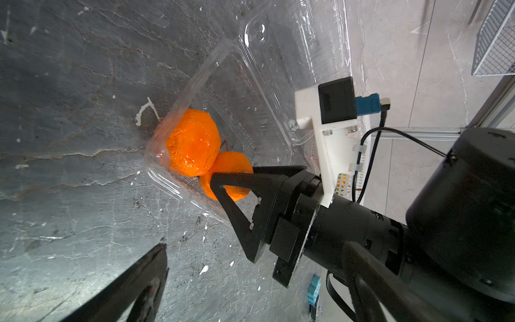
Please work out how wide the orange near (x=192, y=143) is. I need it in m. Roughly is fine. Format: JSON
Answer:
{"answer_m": 0.04}
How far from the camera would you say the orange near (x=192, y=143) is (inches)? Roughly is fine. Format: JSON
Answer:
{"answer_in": 6}
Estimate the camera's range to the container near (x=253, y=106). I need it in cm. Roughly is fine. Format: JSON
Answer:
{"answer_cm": 28}
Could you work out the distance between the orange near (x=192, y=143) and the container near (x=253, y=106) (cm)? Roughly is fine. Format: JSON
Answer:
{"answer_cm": 15}
